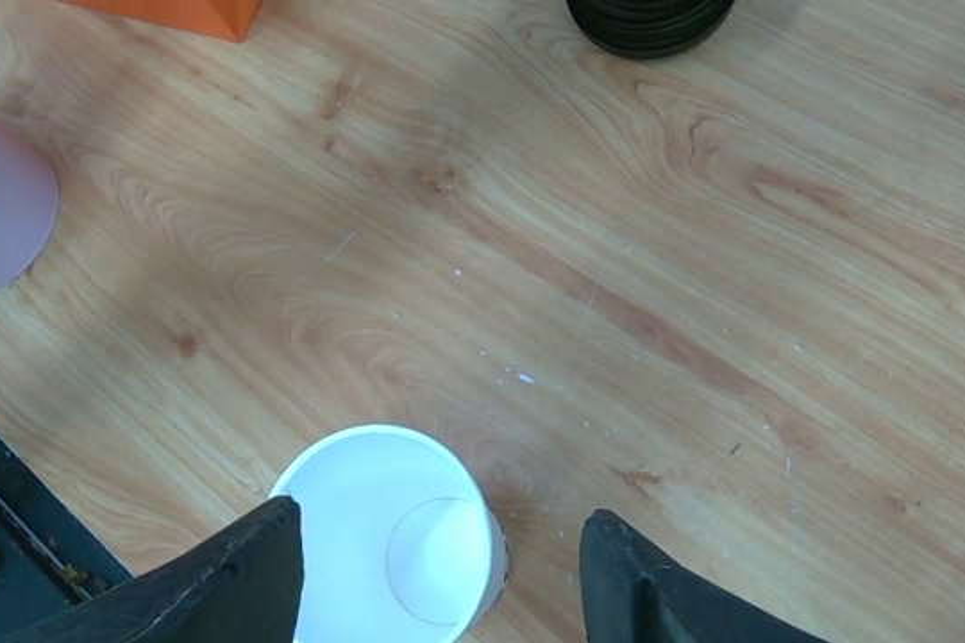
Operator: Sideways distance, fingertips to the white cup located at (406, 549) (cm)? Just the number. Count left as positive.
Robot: +2.5
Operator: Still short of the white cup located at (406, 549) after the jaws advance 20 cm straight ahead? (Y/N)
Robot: N
